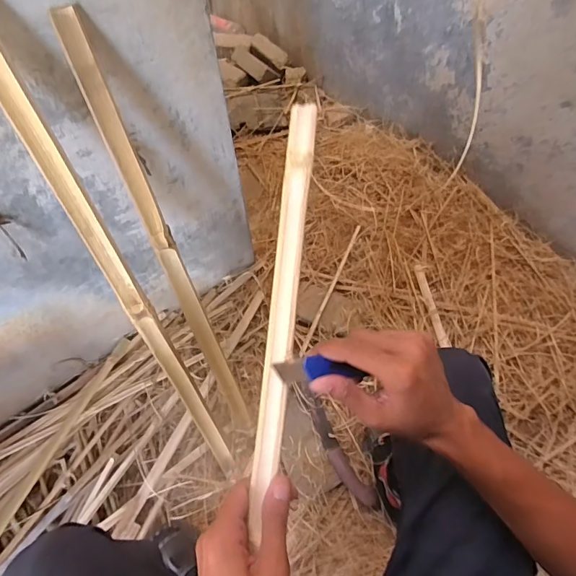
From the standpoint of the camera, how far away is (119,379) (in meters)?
0.992

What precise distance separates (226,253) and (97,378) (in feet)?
1.405

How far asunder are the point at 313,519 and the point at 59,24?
0.895 metres

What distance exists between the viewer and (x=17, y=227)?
26.70 inches

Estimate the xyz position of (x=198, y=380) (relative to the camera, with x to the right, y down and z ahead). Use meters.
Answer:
(-0.218, 0.223, 1.008)

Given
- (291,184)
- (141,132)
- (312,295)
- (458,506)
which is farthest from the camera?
(312,295)

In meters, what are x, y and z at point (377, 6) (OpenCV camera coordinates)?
(0.260, -0.815, 1.204)

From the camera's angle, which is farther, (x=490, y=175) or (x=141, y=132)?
(x=490, y=175)

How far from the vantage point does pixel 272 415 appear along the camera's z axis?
1.145 ft

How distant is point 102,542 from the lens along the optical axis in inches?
17.50

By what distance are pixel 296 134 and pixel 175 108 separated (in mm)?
430

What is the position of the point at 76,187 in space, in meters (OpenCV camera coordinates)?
(-0.288, -0.137, 0.565)

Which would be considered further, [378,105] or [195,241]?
[378,105]

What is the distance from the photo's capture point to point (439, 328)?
1000 millimetres

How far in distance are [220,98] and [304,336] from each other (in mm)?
572

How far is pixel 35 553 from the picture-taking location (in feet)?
1.378

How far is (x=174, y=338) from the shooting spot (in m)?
1.047

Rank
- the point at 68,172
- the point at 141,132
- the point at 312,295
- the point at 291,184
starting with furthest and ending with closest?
the point at 312,295 > the point at 141,132 > the point at 68,172 > the point at 291,184

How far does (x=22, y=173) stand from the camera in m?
0.626

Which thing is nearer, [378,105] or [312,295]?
[312,295]

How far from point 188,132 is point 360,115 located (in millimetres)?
922

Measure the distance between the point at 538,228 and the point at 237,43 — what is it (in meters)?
1.328

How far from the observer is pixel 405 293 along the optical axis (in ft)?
3.482
